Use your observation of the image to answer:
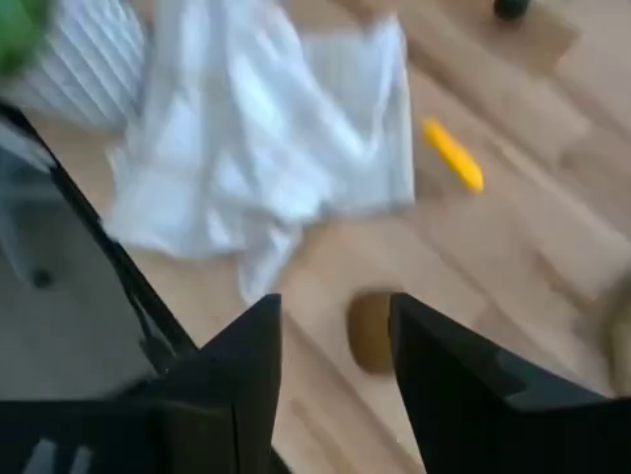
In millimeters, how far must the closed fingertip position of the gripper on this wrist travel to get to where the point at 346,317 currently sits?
252

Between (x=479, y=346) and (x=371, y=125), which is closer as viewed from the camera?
(x=479, y=346)

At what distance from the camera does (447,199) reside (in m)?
0.332

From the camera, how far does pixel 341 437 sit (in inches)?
13.90

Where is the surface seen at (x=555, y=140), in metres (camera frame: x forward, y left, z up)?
(0.309, -0.171, 0.069)

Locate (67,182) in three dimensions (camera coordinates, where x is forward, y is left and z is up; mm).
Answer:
(480, 286, 63)

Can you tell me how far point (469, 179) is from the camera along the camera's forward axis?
0.319 metres

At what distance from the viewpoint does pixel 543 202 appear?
0.310 metres

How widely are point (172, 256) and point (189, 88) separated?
16.3 centimetres

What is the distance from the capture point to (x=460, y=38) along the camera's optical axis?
1.094 feet

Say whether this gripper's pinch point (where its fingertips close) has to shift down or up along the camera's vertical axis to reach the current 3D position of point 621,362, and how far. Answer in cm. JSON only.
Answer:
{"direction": "down", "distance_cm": 6.6}

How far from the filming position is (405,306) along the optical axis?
0.317 feet

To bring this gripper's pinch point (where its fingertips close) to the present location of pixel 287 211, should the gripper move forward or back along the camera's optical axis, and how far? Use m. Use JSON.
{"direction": "forward", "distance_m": 0.215}

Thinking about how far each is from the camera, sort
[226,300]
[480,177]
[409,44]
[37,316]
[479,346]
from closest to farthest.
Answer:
[479,346] < [480,177] < [409,44] < [226,300] < [37,316]

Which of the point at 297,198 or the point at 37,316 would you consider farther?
the point at 37,316

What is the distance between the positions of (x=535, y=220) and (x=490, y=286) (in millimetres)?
57

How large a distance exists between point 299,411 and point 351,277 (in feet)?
0.410

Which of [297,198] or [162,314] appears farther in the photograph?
[162,314]

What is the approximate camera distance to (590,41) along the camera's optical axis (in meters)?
0.304

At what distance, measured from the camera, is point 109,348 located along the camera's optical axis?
1452 mm

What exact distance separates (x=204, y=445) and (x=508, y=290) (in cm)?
31.0

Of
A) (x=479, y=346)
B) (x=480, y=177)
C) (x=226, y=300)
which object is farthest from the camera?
(x=226, y=300)

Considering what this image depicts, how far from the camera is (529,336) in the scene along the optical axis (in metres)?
0.310

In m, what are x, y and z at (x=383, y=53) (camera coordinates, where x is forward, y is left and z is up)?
(0.324, -0.051, 0.139)

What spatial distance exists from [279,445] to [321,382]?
0.231 ft

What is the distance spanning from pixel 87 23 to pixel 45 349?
159.9 centimetres

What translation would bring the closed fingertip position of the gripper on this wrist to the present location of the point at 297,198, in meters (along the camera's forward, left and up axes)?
(0.218, 0.020, 0.048)
